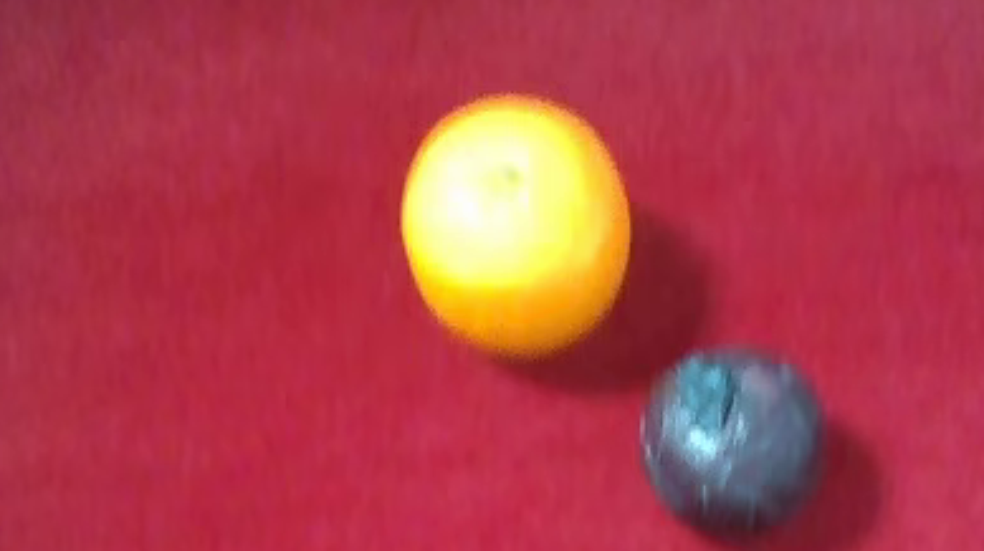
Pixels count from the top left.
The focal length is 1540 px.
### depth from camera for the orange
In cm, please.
46.8 centimeters

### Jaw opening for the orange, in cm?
7.2 centimeters

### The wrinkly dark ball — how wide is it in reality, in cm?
5.5 centimeters

